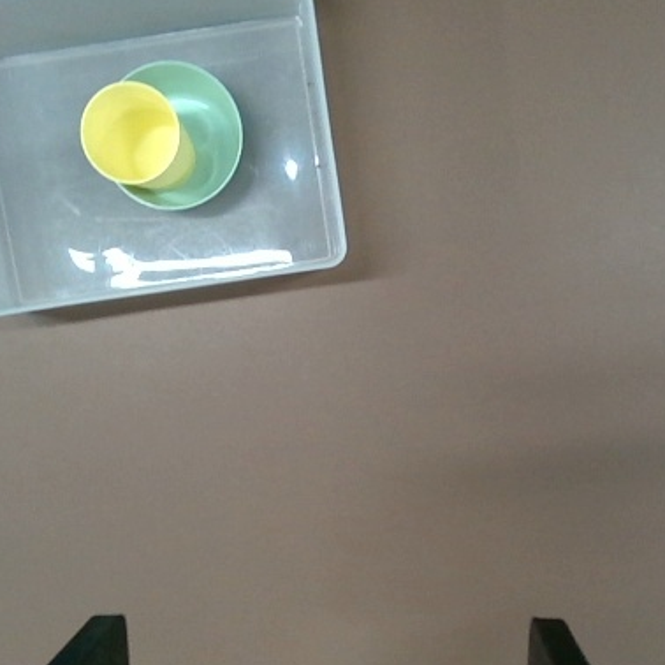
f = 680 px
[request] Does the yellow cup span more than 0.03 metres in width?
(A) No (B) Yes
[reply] B
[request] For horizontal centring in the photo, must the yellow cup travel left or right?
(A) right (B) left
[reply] A
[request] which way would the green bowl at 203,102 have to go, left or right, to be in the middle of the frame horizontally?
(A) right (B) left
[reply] A
